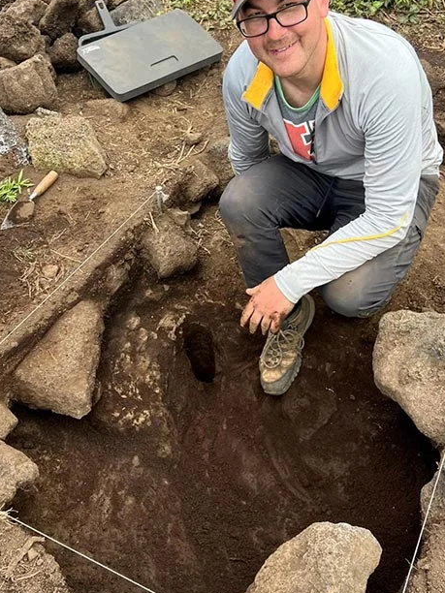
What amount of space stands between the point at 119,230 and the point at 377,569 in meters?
1.64

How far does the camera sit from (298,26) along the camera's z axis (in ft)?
6.65

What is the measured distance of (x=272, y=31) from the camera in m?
2.03

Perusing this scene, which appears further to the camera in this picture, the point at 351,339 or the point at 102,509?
the point at 351,339

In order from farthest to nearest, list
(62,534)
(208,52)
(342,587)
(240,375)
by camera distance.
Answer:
(208,52) → (240,375) → (62,534) → (342,587)

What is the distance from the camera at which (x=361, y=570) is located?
2.00 metres

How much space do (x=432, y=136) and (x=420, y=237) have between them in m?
0.37

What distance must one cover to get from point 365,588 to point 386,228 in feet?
3.58

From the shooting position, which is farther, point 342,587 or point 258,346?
point 258,346

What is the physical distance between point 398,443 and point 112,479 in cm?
109

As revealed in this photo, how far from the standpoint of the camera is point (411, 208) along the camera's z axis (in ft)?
7.59

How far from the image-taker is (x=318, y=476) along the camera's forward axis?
2778 mm

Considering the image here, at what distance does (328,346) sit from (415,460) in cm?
63

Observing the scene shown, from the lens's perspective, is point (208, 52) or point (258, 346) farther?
point (208, 52)

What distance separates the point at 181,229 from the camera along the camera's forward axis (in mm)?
3211

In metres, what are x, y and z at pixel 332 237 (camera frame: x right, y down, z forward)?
(0.36, -0.19, 2.36)

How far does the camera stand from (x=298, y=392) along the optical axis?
2.99 m

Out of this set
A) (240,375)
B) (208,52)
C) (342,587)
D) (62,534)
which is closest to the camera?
(342,587)

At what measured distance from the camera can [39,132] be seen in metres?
3.30

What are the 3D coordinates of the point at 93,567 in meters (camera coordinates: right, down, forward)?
(-0.41, 0.87, 2.33)

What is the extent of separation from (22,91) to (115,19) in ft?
2.94

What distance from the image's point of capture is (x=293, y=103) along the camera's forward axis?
7.67ft

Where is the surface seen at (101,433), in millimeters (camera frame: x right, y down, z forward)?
(-467, 527, 2781)
